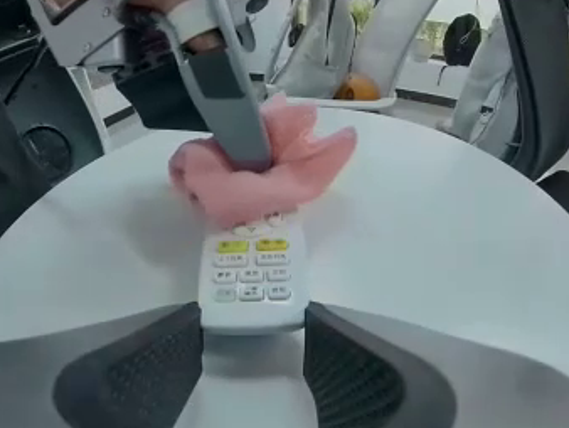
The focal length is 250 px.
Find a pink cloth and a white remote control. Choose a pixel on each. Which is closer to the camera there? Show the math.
Pink cloth: at (231, 197), depth ≈ 13.5 cm
White remote control: at (253, 282), depth ≈ 11.2 cm
Compare the depths: 11.2 < 13.5
Answer: white remote control
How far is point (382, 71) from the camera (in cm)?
62.0
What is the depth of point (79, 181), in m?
0.23
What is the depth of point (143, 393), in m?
0.06
